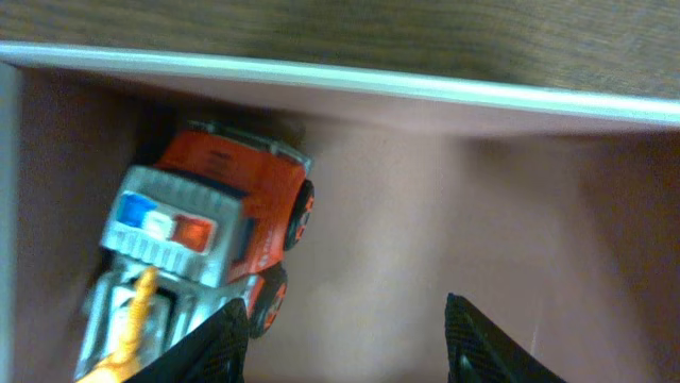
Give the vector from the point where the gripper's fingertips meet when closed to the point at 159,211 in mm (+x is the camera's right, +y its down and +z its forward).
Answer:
(-52, -29, 7)

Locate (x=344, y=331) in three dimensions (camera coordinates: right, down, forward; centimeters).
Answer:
(0.4, 7.1, 17.3)

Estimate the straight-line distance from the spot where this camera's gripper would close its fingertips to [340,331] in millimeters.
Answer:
87

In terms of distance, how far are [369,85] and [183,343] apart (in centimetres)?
6.9

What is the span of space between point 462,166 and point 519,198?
3.0 centimetres

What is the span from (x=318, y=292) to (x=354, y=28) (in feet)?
0.426

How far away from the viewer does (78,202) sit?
0.114 meters

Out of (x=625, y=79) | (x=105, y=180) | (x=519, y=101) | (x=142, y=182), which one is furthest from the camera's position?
(x=625, y=79)

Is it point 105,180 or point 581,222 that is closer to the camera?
point 105,180

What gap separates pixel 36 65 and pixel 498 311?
7.73 inches

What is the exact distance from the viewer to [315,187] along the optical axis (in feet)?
0.558

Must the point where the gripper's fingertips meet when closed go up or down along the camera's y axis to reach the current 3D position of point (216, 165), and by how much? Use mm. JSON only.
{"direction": "up", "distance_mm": 43}

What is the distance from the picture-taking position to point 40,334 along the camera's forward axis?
10.6 centimetres

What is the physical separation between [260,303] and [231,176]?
5.4 cm

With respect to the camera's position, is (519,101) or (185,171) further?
(185,171)

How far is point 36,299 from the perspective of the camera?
4.07 inches

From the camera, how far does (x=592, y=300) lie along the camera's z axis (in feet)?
0.525

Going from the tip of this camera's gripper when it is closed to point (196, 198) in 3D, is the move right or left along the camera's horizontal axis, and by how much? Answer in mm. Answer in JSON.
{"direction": "left", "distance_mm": 42}

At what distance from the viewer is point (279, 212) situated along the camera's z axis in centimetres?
12.6

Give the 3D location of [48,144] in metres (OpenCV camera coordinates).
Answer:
(-0.085, -0.014, 0.100)

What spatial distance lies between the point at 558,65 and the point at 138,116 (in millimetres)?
184

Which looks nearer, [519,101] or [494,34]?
[519,101]

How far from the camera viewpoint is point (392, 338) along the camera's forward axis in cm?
17.1

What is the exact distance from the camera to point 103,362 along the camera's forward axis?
0.103 meters

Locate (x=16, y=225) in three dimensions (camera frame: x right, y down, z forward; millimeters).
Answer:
(-91, 10, 97)

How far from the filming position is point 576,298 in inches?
6.34

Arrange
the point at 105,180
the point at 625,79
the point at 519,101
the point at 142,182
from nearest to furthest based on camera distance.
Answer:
1. the point at 519,101
2. the point at 142,182
3. the point at 105,180
4. the point at 625,79
